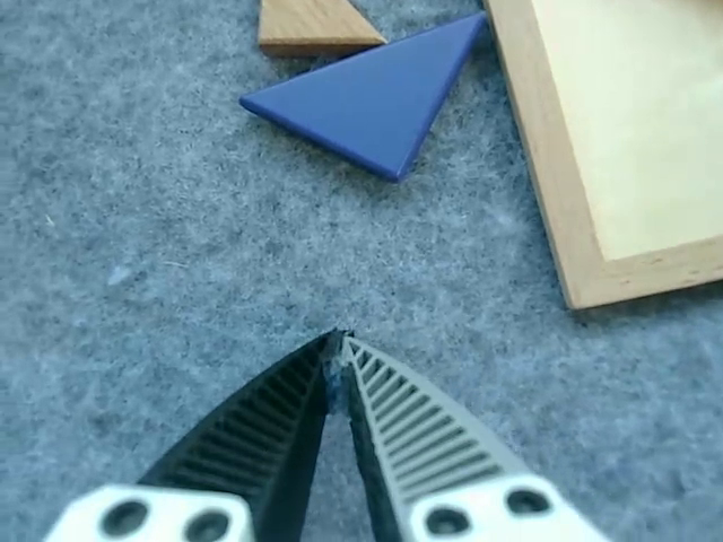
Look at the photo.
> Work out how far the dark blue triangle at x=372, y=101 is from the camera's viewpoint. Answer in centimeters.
12.7 cm
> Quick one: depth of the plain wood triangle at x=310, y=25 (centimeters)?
13.1 cm
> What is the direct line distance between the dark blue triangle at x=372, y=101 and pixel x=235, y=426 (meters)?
0.082 m
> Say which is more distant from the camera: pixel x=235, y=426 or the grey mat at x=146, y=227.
the grey mat at x=146, y=227
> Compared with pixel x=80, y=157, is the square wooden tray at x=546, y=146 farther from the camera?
no
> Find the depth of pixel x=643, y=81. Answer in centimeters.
12.6 cm
